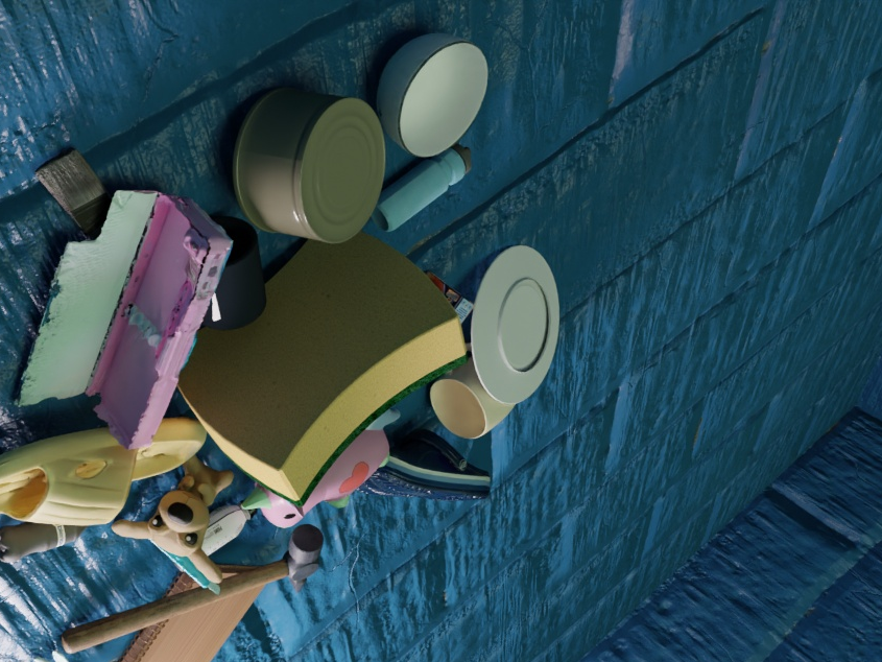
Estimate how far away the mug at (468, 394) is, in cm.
130.1
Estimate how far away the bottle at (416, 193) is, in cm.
101.2
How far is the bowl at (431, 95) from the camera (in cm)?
90.9
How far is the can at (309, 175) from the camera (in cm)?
84.0
